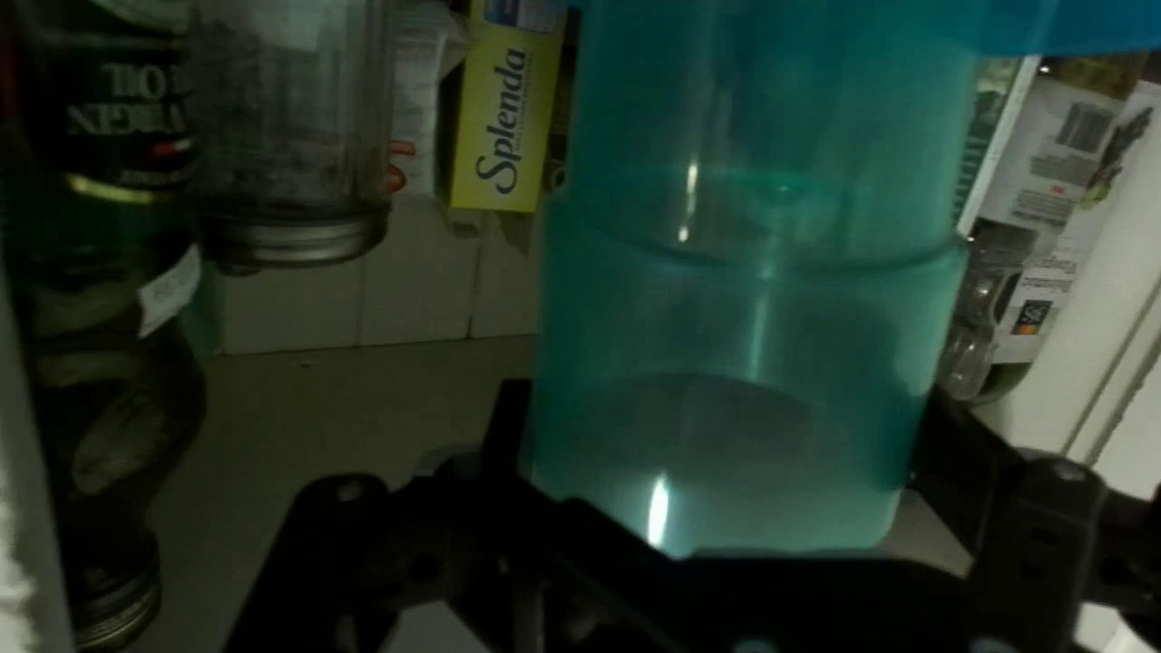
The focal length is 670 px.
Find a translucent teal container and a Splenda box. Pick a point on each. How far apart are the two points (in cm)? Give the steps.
Translucent teal container: at (744, 317), depth ≈ 12.5 cm
Splenda box: at (506, 108), depth ≈ 32.4 cm
Gap across the image ≈ 12.6 cm
Depth gap = 32.4 - 12.5 = 19.9 cm
Straight-line distance = √(gap across the image² + depth gap²) = √(12.6² + 19.9²) = 23.6 cm
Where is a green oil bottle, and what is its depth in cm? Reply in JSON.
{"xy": [101, 271], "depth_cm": 13.3}
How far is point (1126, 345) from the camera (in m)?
0.34
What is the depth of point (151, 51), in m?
0.13
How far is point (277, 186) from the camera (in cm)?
18.5
